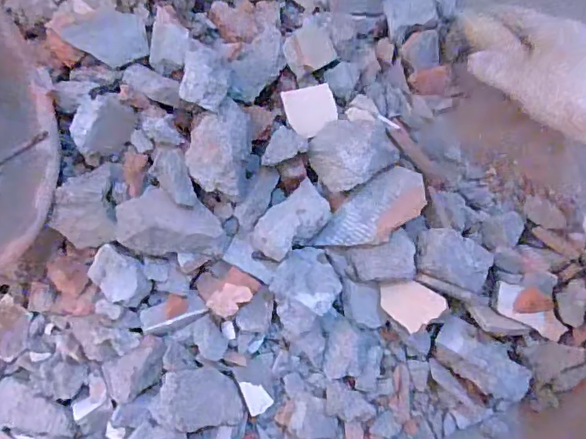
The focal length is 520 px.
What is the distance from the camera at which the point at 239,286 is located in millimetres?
442

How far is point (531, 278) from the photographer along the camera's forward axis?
47.0 cm

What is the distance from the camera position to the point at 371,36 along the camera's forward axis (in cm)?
51.1

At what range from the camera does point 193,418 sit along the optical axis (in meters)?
0.434

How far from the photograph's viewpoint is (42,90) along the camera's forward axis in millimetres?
413

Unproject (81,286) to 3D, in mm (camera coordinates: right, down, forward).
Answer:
(-185, 59, 450)

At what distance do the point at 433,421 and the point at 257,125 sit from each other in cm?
31.9

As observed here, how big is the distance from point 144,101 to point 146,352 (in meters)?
0.215

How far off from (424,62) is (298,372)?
32.8cm

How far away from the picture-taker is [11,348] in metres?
0.468

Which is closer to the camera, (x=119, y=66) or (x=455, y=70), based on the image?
(x=119, y=66)

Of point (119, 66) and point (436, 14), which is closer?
point (119, 66)

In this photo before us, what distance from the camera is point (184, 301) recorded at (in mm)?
457

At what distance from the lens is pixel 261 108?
466 millimetres

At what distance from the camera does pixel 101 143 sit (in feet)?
1.365

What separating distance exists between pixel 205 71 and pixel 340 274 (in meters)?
0.213

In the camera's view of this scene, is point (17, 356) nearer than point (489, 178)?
Yes

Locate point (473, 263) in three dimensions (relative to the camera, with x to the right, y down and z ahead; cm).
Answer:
(15.9, 3.9, 45.3)

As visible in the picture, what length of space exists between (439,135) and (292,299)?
0.232 metres

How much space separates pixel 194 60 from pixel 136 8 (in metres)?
0.089

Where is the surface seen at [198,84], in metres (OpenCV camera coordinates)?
(-0.075, -0.108, 0.410)
